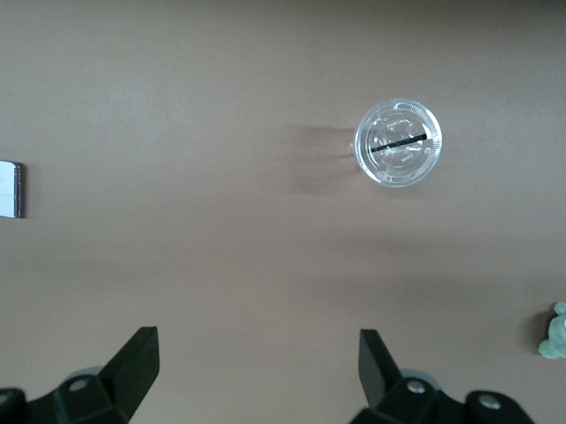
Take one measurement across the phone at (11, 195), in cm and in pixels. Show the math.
Actual span: about 8.5 cm
Endpoints: (11, 162), (11, 217)
Span in the image = 217 - 162 = 55 px
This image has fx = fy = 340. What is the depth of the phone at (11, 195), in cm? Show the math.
Depth = focal length * actual span / span in the image = 340 * 8.5 / 55 = 52.5 cm
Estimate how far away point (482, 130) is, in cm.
52.2
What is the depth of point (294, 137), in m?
0.522
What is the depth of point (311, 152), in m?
0.525
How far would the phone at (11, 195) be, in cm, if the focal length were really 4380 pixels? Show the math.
Depth = focal length * actual span / span in the image = 4380 * 8.5 / 55 = 676.9 cm
